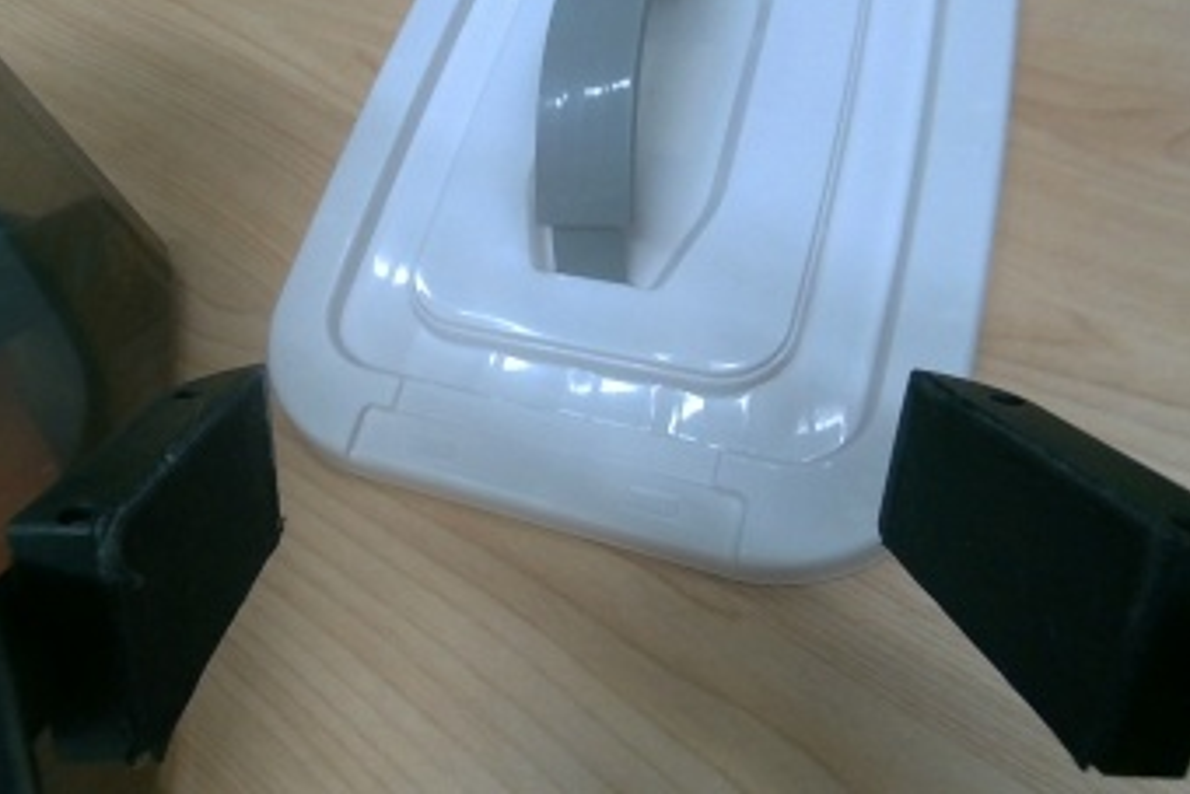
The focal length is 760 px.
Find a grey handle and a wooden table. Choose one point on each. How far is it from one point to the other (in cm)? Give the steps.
Grey handle: pixel (596, 113), depth: about 17.3 cm
Wooden table: pixel (1128, 183), depth: about 17.8 cm
Offset across the image: about 12.7 cm
Depth offset = 17.8 - 17.3 = 0.5 cm
Straight-line distance = sqrt(offset across the image^2 + depth offset^2) = sqrt(12.7^2 + 0.5^2) = 12.7 cm
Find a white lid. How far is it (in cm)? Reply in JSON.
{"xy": [673, 271], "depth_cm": 18.6}
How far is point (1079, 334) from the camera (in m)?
0.167
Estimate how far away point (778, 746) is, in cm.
14.9
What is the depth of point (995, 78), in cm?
18.7
